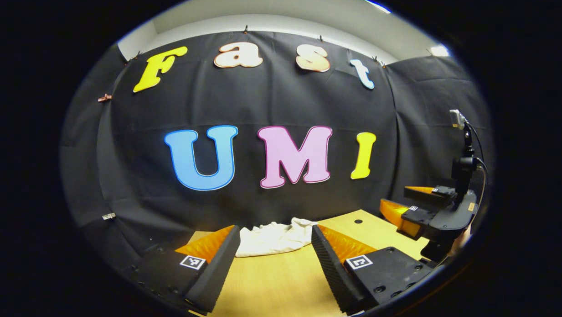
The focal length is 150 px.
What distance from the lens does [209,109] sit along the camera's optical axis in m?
0.550

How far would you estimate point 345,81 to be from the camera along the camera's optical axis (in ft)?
2.093

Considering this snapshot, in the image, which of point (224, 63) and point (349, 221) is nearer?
point (224, 63)

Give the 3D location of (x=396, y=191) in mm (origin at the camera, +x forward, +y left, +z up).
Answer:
(732, -786, -238)

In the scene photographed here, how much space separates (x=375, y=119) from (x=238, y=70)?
0.803m

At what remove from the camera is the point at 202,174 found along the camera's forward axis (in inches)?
22.42

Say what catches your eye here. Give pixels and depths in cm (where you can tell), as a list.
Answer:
- white garment (276, 237): 64.7 cm
- wooden table (276, 283)

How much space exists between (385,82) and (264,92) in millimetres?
843

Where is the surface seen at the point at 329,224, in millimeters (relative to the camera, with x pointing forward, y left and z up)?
(676, -265, -400)

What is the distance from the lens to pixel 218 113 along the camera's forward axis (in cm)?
56.2

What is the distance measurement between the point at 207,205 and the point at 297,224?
0.471 meters

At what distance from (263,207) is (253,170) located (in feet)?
0.726

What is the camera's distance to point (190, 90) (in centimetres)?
50.8

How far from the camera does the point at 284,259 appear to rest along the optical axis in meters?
0.467

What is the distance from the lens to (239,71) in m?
0.556

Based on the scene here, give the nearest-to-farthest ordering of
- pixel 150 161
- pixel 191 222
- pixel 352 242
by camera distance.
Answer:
pixel 352 242 < pixel 150 161 < pixel 191 222

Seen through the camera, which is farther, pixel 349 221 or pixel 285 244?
pixel 349 221

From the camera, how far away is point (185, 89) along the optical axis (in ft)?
1.641
